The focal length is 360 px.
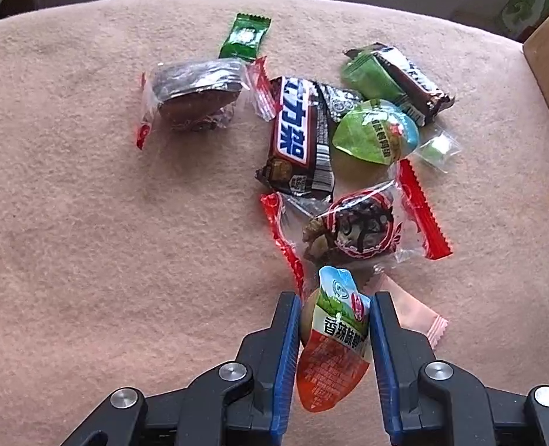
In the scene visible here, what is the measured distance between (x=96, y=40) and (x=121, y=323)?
0.597ft

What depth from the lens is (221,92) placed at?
162 mm

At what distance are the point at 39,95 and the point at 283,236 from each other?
0.179 metres

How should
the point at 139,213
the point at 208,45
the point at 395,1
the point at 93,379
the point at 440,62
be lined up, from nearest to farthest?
the point at 93,379
the point at 139,213
the point at 208,45
the point at 440,62
the point at 395,1

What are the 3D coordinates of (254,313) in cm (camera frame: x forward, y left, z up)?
(16.4, 1.0, -4.2)

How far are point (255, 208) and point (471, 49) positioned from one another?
0.818 ft

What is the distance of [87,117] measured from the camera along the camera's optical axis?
18.5 cm

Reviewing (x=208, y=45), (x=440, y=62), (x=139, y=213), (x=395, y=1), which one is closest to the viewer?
(x=139, y=213)

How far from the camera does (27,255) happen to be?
0.155m

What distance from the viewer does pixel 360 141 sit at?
18.8cm

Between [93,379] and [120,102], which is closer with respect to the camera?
[93,379]

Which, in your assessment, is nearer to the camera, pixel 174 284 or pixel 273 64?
pixel 174 284

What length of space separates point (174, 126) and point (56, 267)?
95mm

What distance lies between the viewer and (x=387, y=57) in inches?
8.36

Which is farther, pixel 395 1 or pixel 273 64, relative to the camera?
pixel 395 1

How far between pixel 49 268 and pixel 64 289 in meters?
0.014

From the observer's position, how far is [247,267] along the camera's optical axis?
0.172 m

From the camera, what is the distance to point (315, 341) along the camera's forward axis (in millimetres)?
105

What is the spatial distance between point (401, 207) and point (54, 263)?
6.92 inches

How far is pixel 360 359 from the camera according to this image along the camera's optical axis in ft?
0.362

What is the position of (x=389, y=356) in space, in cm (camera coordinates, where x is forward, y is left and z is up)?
(8.6, -2.9, -3.5)

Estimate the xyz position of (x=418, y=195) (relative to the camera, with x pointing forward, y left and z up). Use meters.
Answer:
(0.175, -0.073, 0.014)

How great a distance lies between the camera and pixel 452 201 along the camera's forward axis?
0.203 meters
